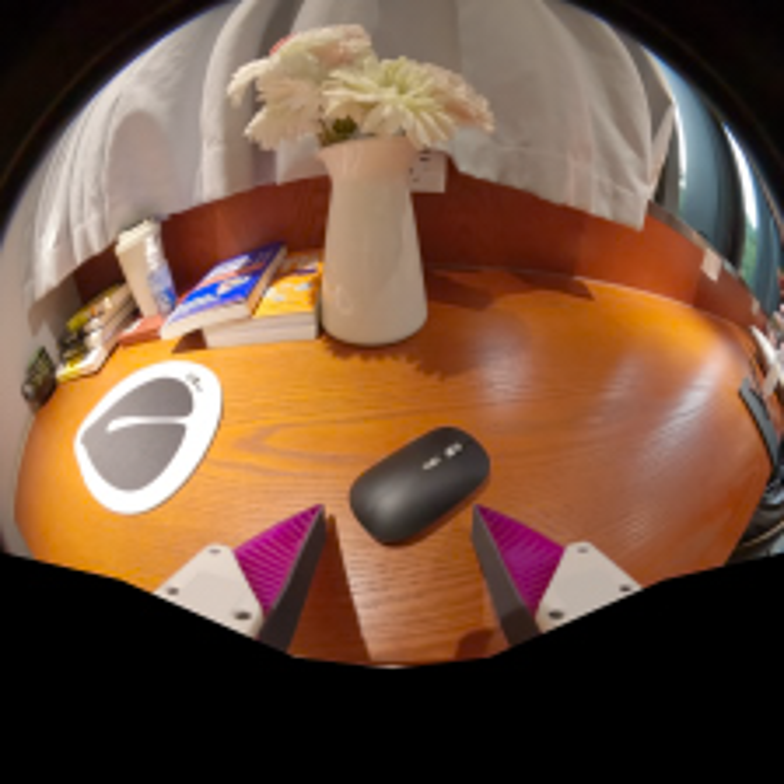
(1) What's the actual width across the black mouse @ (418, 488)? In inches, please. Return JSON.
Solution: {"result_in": 2.3}
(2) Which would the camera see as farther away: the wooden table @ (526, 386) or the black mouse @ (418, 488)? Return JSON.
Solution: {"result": "wooden table"}
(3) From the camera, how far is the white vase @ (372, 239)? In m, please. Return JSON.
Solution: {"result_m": 0.271}
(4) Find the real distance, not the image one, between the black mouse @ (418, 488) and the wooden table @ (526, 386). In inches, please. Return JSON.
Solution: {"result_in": 6.9}
